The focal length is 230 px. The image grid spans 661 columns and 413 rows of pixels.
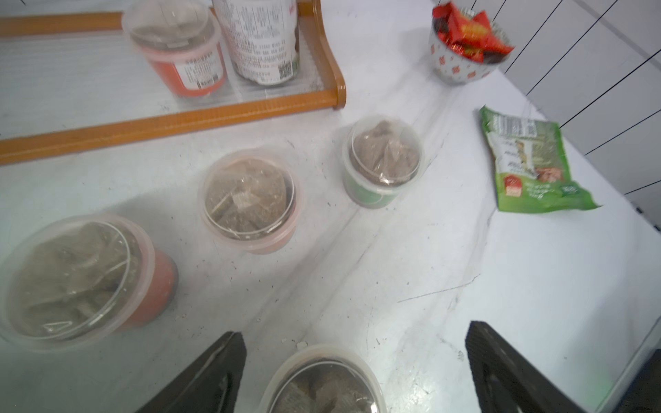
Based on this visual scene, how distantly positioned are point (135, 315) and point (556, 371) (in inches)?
13.75

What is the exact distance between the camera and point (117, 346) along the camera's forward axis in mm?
174

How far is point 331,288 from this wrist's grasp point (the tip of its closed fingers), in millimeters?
118

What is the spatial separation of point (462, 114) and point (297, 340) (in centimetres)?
32.9

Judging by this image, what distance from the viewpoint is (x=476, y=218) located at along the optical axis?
263 mm

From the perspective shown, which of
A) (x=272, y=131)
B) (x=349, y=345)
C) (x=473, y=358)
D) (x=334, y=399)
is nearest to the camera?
(x=473, y=358)

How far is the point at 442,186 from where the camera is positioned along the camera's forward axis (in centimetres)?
27.2

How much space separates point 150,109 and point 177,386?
0.283 meters

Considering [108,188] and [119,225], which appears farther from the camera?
[108,188]

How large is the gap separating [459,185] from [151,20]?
0.338m

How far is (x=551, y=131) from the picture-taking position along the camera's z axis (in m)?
0.314

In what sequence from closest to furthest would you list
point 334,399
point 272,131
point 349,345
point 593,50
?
1. point 334,399
2. point 349,345
3. point 272,131
4. point 593,50

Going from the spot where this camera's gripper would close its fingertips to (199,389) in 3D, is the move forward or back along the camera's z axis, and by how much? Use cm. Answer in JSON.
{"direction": "back", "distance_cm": 3.2}

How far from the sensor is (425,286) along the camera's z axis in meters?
0.226

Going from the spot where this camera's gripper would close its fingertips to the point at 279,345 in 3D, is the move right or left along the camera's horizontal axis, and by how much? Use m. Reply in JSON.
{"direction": "left", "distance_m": 0.048}

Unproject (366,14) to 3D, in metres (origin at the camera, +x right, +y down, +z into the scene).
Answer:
(0.045, -0.288, 0.371)

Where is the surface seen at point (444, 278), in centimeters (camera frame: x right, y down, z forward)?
(10.5, 6.7, 23.1)

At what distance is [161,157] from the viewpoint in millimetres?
231

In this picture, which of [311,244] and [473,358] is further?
[311,244]

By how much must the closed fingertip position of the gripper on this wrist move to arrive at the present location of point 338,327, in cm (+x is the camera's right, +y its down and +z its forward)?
(0.0, 4.8, 10.6)

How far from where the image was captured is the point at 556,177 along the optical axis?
0.940 ft

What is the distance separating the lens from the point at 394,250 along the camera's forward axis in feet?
0.769

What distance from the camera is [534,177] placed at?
28.2cm

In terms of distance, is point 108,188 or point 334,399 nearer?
point 334,399

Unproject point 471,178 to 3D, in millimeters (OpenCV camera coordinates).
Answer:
(162, -33, 283)

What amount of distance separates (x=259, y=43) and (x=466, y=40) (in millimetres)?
254

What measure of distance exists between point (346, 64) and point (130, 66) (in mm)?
258
